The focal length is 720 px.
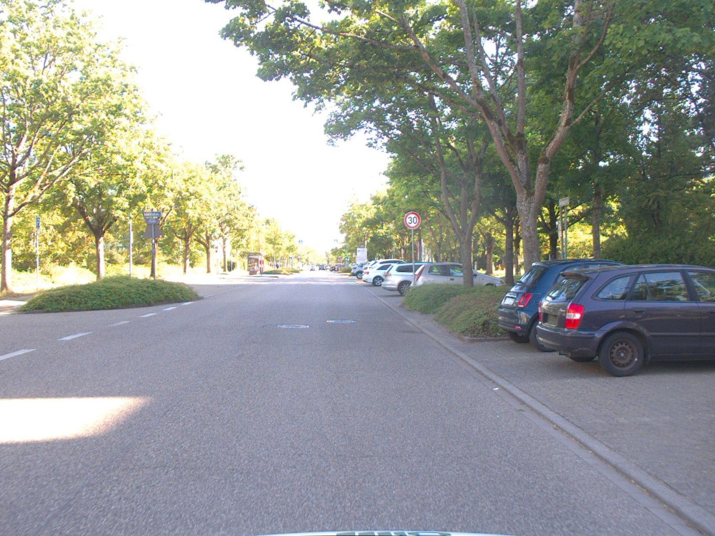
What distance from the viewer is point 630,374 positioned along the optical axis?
949 centimetres

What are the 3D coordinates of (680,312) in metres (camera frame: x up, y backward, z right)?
(-0.56, -9.49, 4.24)

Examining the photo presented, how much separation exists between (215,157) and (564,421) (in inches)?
2175

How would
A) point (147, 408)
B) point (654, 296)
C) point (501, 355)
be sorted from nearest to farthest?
1. point (147, 408)
2. point (654, 296)
3. point (501, 355)

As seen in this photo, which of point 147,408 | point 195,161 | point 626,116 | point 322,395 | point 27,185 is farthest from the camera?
point 195,161

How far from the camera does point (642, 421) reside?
22.6 feet

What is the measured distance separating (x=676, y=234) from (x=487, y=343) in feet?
59.9

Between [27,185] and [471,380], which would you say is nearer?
[471,380]

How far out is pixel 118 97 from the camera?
26.4 m

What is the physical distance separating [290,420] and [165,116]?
22.2 m

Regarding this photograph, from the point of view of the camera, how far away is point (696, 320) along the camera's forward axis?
9.55 m

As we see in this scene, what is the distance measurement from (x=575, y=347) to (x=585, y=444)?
3533mm

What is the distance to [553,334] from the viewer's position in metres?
9.94

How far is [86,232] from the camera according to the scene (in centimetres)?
4794

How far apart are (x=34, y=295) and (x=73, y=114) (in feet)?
23.7

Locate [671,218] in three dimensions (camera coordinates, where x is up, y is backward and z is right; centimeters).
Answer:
(187, -2873, 1251)

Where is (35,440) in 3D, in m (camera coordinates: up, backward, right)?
(-1.39, -6.12, -2.72)

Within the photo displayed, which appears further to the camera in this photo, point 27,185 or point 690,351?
point 27,185

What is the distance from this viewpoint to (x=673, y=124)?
27649 mm

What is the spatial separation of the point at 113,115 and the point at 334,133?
8.82m

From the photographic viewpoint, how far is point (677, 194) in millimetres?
28555

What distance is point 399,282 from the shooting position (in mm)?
32810
